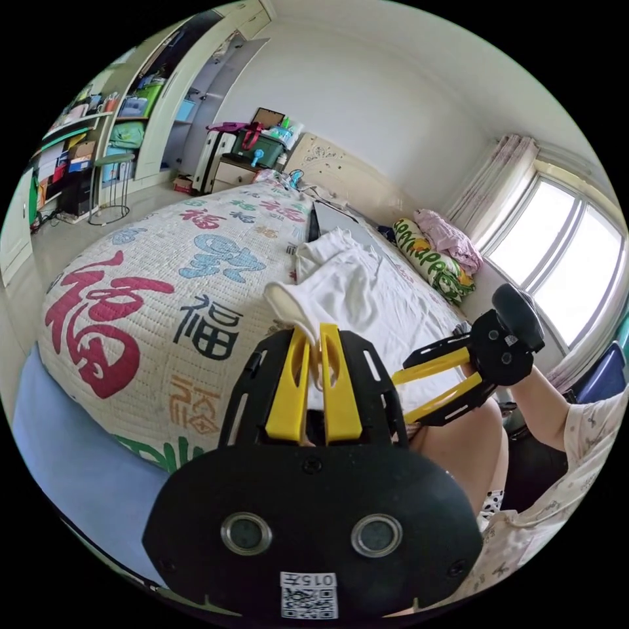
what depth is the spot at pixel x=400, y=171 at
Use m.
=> 2.409 metres
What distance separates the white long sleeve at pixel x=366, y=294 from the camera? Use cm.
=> 60.7 centimetres
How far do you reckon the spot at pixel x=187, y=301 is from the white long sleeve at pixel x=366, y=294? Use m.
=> 0.520 metres
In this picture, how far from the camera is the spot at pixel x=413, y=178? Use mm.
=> 2456 millimetres
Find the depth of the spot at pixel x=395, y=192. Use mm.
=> 2646 millimetres
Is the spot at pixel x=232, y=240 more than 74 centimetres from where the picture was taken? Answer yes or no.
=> no
